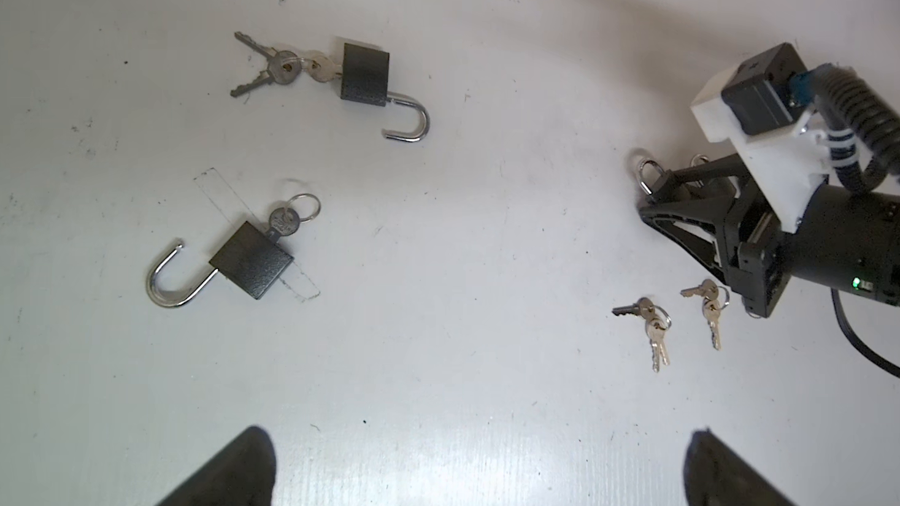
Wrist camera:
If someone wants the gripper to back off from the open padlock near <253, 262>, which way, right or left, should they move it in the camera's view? Right.
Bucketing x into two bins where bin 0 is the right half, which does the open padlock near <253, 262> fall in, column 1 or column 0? Column 1.
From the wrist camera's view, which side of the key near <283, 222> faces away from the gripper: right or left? Left.
